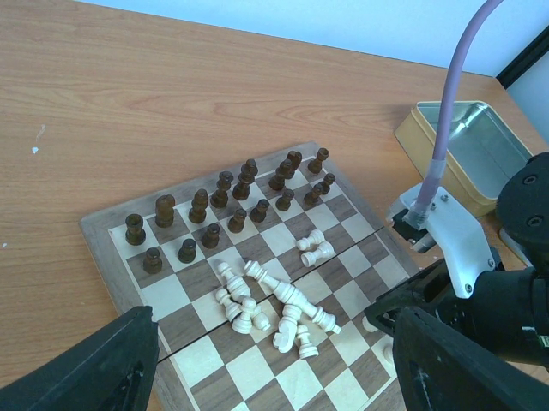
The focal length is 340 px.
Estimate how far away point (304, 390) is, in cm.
27.3
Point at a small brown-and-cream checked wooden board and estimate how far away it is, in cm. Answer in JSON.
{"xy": [212, 368], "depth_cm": 26.0}
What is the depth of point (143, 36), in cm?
48.8
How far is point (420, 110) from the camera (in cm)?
51.6
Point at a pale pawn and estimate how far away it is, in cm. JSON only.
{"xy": [315, 237], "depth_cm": 34.0}
